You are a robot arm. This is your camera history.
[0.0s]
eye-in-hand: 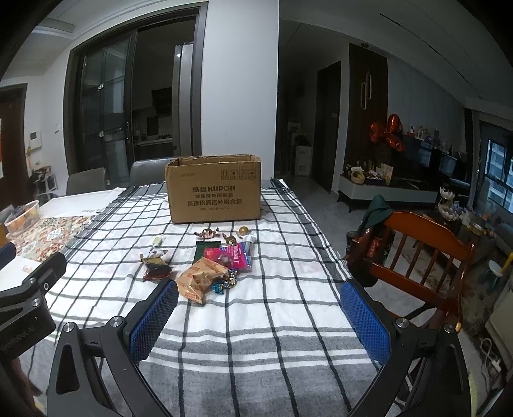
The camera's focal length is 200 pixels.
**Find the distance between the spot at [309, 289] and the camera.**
~31 centimetres

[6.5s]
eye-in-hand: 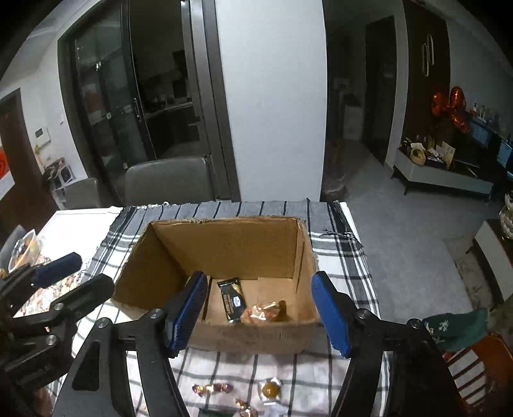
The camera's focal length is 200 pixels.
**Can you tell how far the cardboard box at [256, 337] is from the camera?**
~18 centimetres

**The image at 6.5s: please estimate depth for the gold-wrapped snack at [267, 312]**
~27 centimetres

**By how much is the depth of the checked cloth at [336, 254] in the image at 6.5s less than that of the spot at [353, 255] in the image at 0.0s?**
14 centimetres

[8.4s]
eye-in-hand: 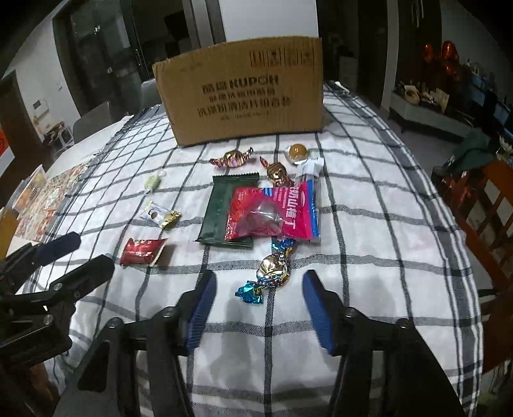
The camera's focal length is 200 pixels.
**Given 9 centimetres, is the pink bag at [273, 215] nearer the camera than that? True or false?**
false

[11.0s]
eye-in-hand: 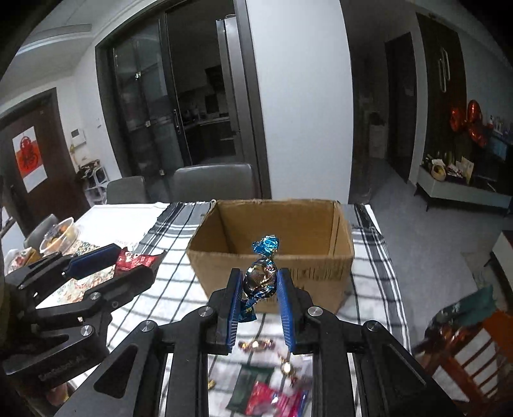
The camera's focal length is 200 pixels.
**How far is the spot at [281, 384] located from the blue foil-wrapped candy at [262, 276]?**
~24 centimetres

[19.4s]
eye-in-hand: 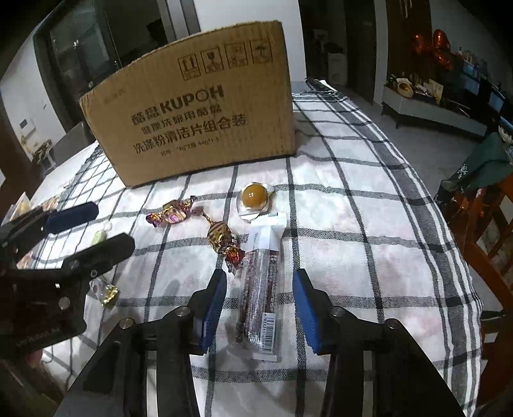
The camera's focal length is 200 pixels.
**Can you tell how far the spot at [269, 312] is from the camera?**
~11 centimetres

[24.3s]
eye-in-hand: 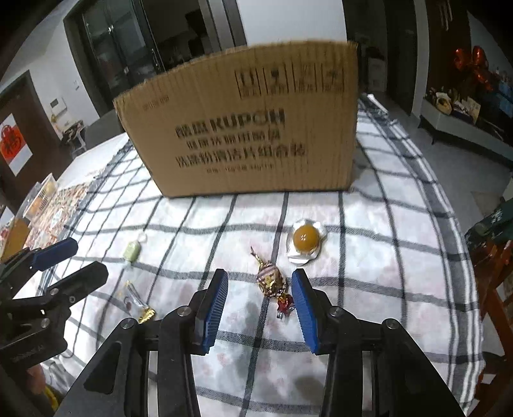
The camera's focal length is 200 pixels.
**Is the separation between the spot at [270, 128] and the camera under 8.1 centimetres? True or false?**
false

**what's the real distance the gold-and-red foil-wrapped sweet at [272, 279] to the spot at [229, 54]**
~17 centimetres

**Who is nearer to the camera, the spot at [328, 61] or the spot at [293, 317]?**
the spot at [328, 61]

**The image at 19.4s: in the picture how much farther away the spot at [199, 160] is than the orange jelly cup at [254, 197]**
~4 centimetres

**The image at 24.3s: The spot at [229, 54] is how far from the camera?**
~11 centimetres

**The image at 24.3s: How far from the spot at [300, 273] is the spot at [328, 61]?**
~15 centimetres

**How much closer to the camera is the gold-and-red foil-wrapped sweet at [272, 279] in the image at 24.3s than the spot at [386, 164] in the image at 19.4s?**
5 centimetres

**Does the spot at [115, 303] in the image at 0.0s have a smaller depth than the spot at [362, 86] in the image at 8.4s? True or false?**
true

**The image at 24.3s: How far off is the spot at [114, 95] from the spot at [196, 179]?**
~202 centimetres

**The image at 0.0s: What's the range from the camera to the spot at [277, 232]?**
~47 centimetres

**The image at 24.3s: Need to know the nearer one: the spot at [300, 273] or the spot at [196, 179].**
the spot at [300, 273]

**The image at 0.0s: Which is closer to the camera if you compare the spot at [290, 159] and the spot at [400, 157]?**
the spot at [400, 157]

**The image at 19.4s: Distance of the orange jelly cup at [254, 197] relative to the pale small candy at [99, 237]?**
~20 centimetres

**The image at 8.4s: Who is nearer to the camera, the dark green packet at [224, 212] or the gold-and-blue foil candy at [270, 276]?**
the gold-and-blue foil candy

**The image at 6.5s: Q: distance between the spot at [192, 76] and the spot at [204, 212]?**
~123 centimetres

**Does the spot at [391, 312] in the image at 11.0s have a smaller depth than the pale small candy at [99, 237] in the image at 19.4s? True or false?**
false

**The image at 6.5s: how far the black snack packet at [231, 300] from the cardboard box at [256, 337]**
~15 centimetres

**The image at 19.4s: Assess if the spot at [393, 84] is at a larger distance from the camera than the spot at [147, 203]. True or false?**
true

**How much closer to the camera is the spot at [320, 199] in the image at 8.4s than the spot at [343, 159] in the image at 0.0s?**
226 centimetres

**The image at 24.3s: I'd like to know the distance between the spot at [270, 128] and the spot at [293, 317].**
~16 centimetres

